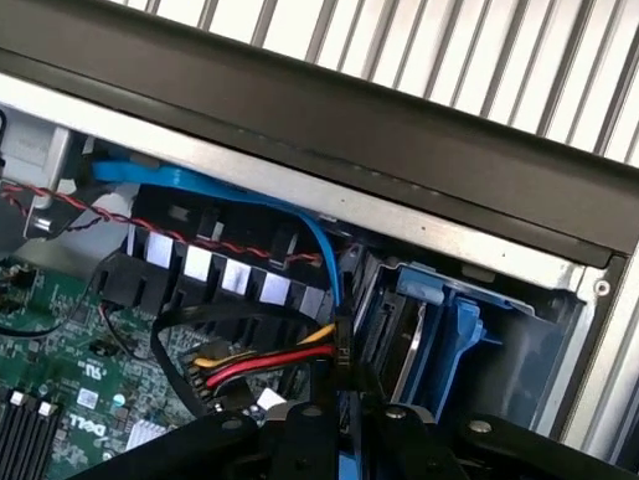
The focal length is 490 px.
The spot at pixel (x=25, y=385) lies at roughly 333 mm from the camera.
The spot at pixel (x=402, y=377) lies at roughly 187 mm from the camera.
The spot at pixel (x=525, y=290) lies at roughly 179 mm from the camera.
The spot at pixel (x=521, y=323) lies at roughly 208 mm from the camera.
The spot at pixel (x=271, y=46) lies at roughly 340 mm from the camera.
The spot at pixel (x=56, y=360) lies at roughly 331 mm from the camera.
